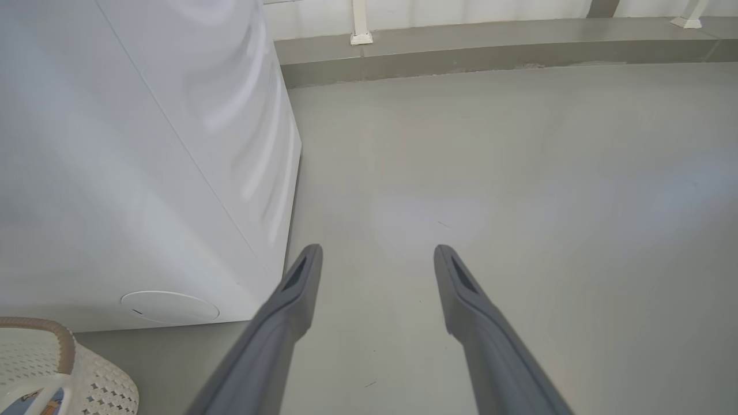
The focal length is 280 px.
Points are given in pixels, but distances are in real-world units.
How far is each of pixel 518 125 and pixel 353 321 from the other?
1.890 feet

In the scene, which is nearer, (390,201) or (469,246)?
(469,246)

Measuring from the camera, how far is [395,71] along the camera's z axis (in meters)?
0.853

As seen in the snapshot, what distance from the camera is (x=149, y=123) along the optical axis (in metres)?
0.192

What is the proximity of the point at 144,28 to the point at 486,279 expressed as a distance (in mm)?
453

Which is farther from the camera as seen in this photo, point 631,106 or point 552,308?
point 631,106

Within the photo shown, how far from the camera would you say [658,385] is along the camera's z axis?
0.289 m

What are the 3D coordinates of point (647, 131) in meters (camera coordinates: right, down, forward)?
(0.624, -0.171, 0.605)

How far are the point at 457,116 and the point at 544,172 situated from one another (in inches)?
10.05

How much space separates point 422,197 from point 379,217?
93 mm

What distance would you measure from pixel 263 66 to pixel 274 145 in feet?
0.403

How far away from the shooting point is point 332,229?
0.490m

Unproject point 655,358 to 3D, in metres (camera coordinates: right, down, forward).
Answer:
(0.334, 0.177, 0.309)

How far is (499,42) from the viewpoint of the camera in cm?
84.3

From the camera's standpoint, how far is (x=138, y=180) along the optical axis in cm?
18.6

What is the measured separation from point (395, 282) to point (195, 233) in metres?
0.269

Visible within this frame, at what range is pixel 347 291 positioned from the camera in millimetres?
408

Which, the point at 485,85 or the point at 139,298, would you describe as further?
the point at 485,85

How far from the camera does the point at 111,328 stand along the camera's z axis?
0.363 meters

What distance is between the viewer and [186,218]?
0.226m

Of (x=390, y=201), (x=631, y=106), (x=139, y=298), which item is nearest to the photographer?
(x=139, y=298)

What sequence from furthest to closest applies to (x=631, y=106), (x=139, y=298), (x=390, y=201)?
(x=631, y=106) → (x=390, y=201) → (x=139, y=298)

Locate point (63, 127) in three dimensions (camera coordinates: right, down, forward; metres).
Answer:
(-0.180, -0.047, 0.152)
